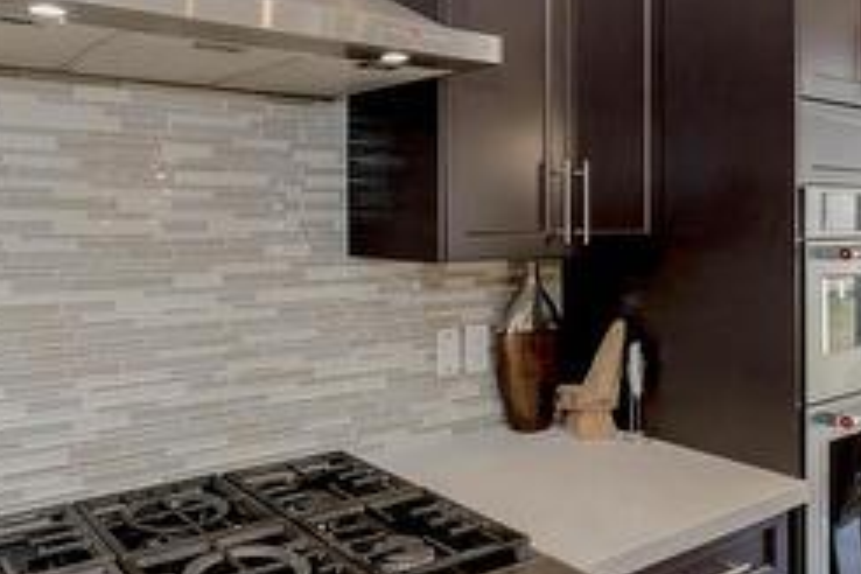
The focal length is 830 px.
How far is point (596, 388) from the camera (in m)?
1.998
